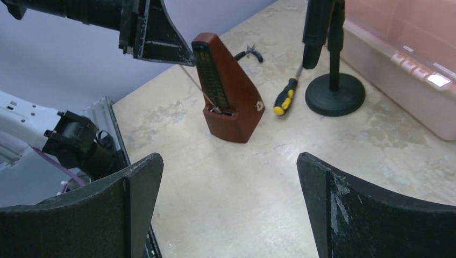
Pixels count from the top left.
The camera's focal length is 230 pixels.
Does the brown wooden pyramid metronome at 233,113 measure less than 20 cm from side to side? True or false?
true

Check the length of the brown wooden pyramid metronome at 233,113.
I make the brown wooden pyramid metronome at 233,113 about 18.8 cm.

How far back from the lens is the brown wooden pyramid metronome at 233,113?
42.6 cm or so.

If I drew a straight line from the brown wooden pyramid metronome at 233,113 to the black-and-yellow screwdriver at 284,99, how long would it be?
It's about 11.1 cm.

